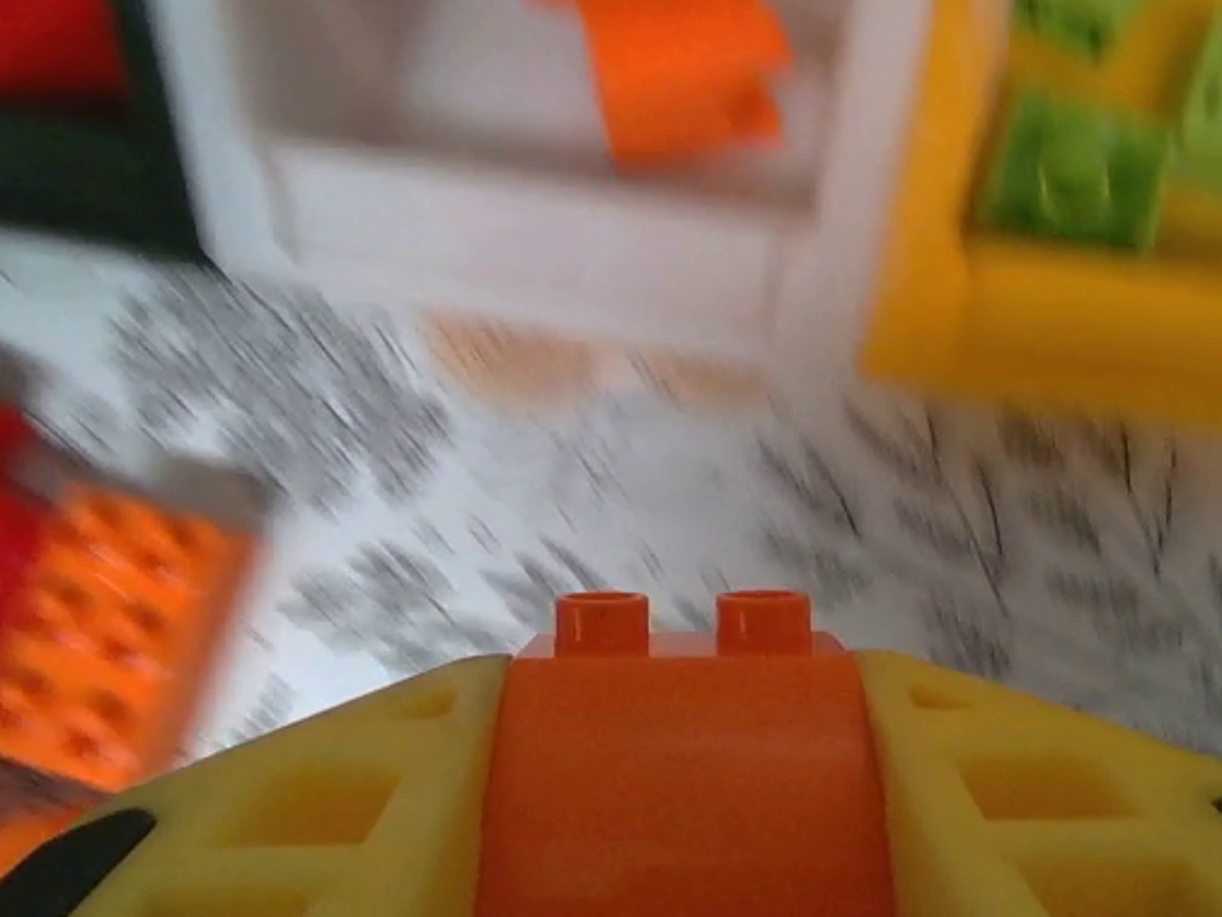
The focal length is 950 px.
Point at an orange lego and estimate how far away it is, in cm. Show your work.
Position in the image: (83, 698)
Opposite edges: (14, 605), (197, 675)
Size in pixels = sqrt((197 - 14)^2 + (675 - 605)^2) = 196 px
True size ≈ 3.6 cm
Depth = focal length * true size / size in pixels = 950 * 3.6 / 196 = 17.4 cm
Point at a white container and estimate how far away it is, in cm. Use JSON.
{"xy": [388, 117], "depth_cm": 21.2}
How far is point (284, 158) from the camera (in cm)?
16.5
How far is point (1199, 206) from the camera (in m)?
0.197
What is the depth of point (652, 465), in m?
0.193
